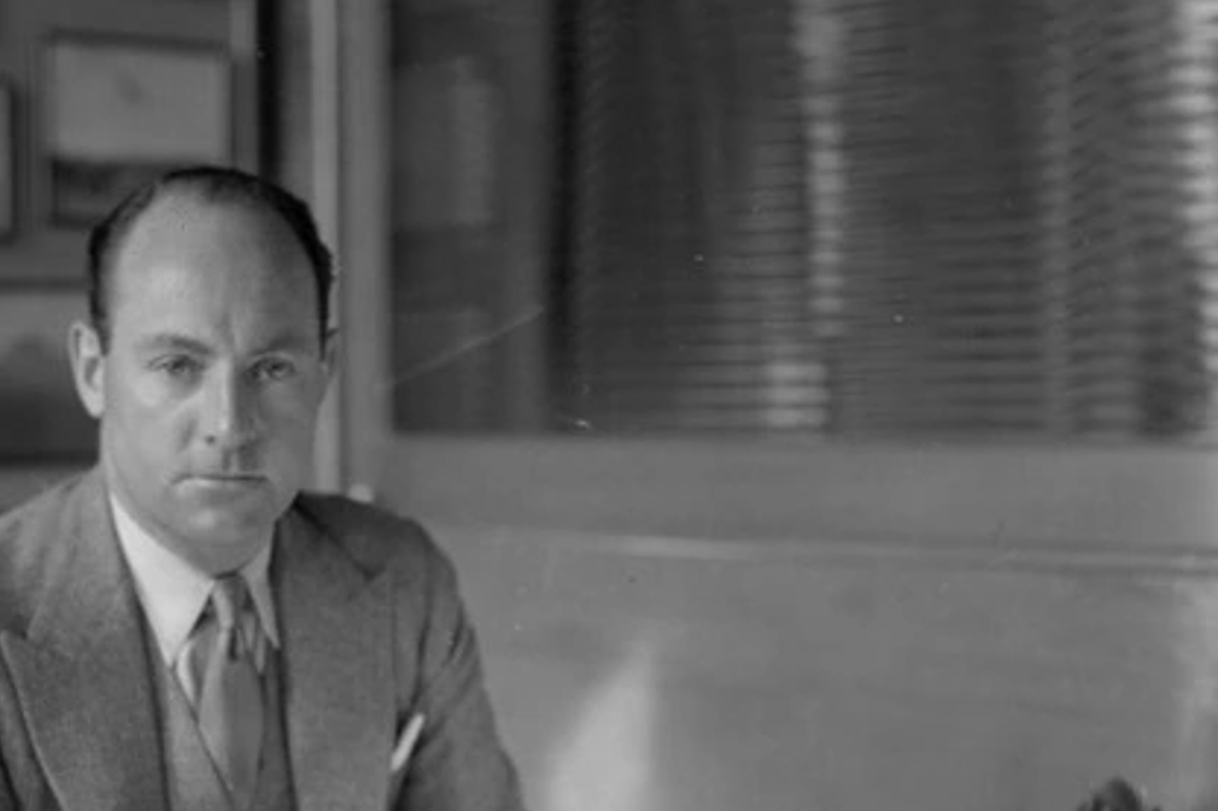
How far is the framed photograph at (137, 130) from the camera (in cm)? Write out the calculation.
Opposite edges: (79, 34), (79, 228)
True size ≈ 30.9 cm
Size in the image = 228 − 34 = 194 px
Focal length ≈ 2450 px
Depth = focal length × true size / size in the image = 2450 × 30.9 / 194 = 390.2 cm
